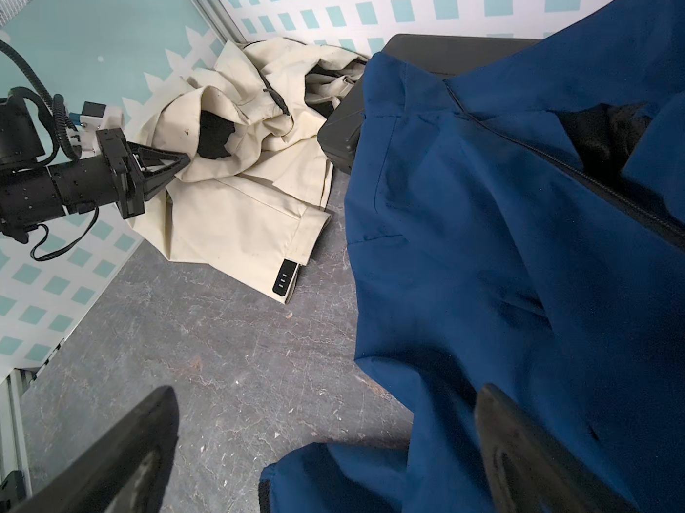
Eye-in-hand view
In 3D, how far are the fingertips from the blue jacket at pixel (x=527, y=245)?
approx. 14.1 centimetres
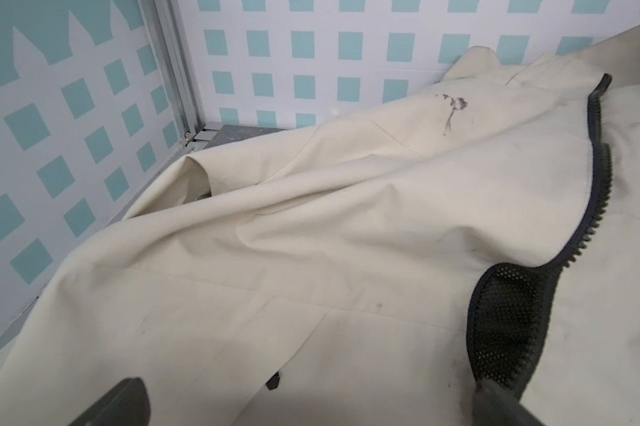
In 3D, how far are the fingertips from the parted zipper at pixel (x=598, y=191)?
approx. 16.1 centimetres
